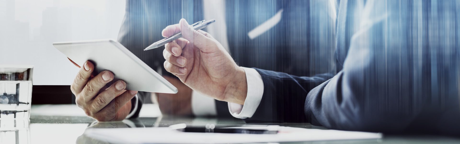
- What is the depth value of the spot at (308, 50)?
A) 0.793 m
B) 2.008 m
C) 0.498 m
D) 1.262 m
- A
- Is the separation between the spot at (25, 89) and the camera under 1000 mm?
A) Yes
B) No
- A
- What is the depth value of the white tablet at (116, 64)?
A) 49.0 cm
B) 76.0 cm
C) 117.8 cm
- A
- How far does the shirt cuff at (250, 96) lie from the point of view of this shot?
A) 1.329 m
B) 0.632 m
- B
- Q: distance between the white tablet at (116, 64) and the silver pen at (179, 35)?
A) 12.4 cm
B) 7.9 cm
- A
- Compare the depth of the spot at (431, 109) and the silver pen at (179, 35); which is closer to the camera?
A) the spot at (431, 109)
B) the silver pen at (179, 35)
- A
